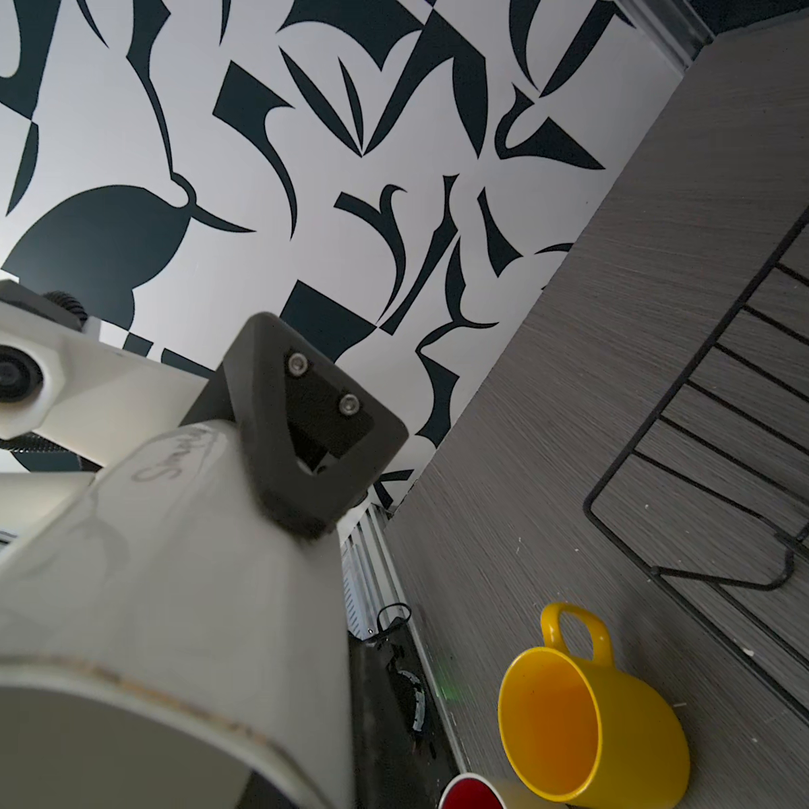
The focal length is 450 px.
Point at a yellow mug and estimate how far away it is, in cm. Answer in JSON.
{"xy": [567, 700], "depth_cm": 32.8}
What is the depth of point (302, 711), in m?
0.061
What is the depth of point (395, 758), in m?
0.064
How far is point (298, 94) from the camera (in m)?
0.506
